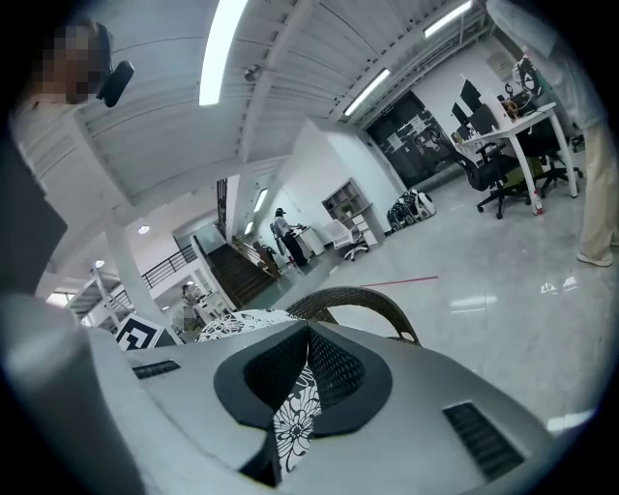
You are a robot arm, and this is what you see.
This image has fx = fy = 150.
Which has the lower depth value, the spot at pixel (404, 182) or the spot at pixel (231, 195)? spot at pixel (231, 195)
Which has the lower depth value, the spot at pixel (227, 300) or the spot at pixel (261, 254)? spot at pixel (227, 300)
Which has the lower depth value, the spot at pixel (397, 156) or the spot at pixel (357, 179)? spot at pixel (357, 179)
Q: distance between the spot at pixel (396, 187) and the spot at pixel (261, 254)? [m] 4.15
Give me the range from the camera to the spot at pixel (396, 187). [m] 3.43
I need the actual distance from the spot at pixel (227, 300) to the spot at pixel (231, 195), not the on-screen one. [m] 2.61
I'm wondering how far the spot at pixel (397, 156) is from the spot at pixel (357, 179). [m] 2.72
